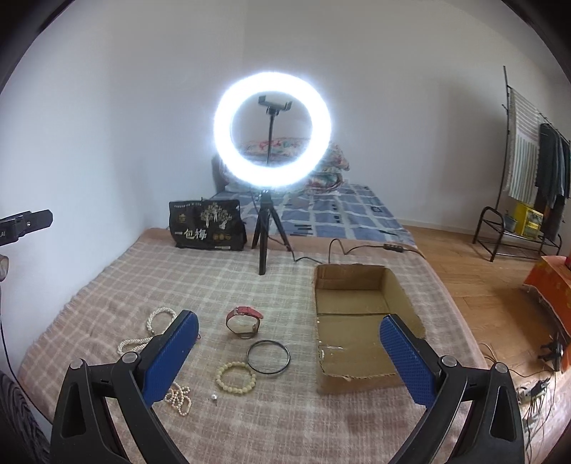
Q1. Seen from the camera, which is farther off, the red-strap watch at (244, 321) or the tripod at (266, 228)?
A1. the tripod

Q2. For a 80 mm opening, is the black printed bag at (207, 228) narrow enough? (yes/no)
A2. no

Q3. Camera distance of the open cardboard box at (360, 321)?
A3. 0.388 m

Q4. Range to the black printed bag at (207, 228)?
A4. 0.615 m

